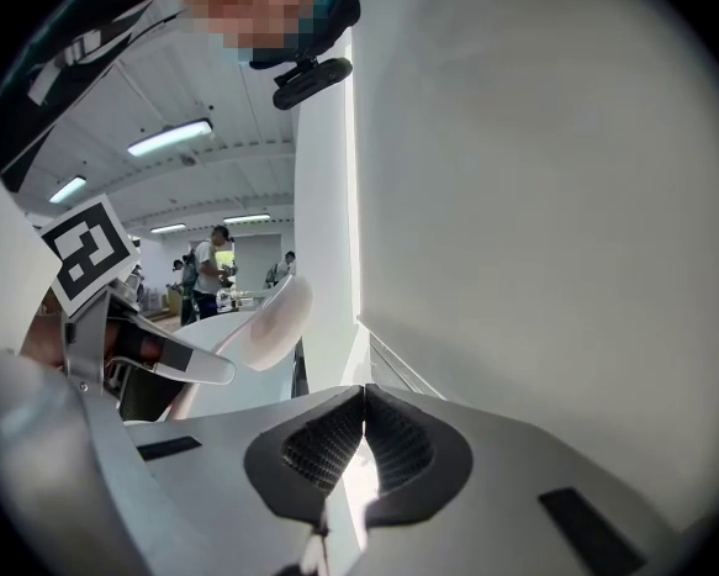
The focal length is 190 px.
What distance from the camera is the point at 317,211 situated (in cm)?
52.3

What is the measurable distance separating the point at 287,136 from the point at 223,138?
995 mm

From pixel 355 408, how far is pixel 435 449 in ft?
0.179

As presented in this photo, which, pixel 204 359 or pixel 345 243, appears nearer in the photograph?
pixel 204 359

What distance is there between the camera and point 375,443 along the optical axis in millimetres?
86

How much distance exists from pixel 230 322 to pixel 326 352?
29.97 inches

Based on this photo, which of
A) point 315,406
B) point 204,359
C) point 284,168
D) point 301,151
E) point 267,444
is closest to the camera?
point 267,444

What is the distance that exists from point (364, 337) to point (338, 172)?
523mm

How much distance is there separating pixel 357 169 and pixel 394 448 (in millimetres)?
627

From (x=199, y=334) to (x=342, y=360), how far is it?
33.14 inches

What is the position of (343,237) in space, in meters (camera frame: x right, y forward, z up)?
(-0.048, 0.541, 0.150)

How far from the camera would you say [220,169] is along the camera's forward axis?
2669 millimetres

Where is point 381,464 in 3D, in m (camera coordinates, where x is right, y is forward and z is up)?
(0.012, 0.078, -0.095)

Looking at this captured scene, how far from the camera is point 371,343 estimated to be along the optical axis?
1.893ft

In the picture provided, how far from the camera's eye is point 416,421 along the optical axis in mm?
63

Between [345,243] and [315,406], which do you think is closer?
[315,406]

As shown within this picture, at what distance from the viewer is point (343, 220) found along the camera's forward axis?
1.771ft

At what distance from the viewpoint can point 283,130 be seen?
2.137 metres

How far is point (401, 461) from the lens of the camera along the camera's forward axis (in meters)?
0.064

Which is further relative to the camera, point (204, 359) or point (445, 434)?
point (204, 359)

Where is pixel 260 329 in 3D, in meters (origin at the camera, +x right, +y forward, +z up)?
(-0.110, 0.191, -0.046)

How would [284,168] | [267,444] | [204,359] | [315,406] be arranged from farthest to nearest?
[284,168] > [204,359] > [315,406] > [267,444]

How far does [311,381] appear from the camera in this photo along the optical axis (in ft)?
1.739
